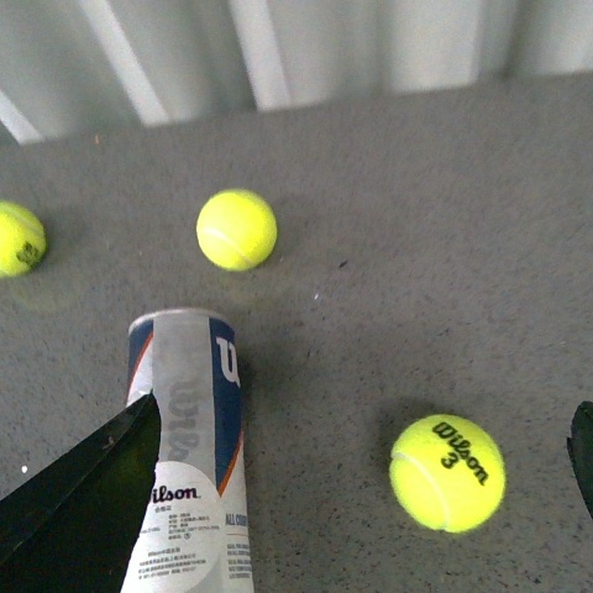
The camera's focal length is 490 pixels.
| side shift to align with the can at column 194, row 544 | 7.4 cm to the left |
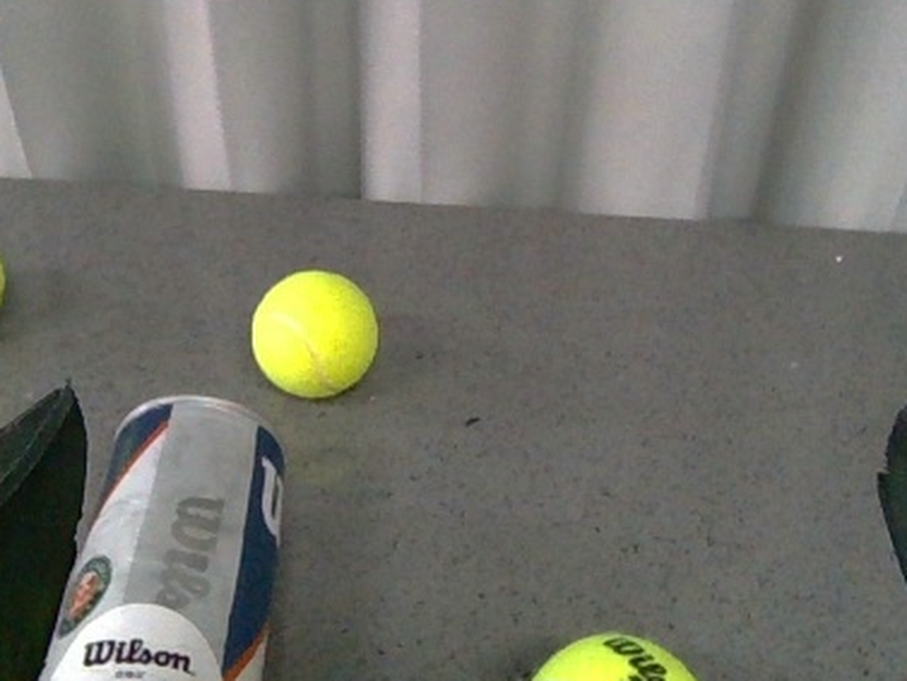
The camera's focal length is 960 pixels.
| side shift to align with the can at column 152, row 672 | 8.5 cm to the left |
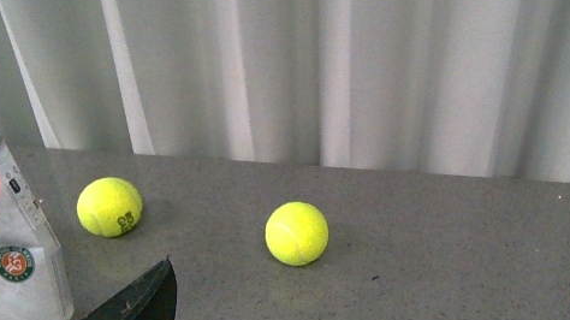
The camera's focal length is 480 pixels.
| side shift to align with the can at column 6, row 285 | 22.6 cm to the left |
